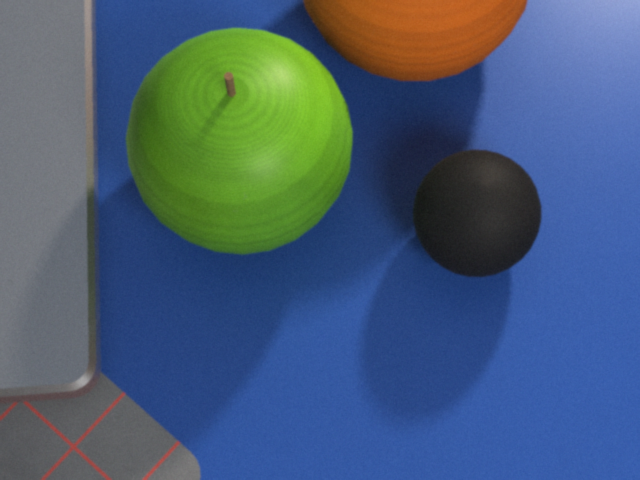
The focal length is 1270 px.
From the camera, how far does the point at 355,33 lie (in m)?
0.39

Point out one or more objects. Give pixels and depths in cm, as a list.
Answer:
- ball [477, 213]: 37.8 cm

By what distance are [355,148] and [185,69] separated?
79 millimetres

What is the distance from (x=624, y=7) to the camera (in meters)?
0.45

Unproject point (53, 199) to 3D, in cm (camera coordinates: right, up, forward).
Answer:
(-8.6, 1.3, 41.0)

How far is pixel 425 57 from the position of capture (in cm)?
39.4

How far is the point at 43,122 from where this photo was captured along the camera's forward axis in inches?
16.53

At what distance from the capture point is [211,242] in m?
0.38

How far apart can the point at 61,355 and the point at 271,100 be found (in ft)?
0.34

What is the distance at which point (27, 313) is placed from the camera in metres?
0.40

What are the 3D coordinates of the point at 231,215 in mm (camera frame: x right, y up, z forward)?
(-26, 7, 369)

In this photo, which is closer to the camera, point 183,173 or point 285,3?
point 183,173

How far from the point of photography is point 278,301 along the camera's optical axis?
0.41 m

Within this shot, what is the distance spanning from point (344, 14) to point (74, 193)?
10.4cm

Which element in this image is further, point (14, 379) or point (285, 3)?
point (285, 3)

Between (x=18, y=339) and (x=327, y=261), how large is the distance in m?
0.10

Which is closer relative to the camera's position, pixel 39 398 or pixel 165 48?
pixel 39 398

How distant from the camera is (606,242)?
1.360 ft
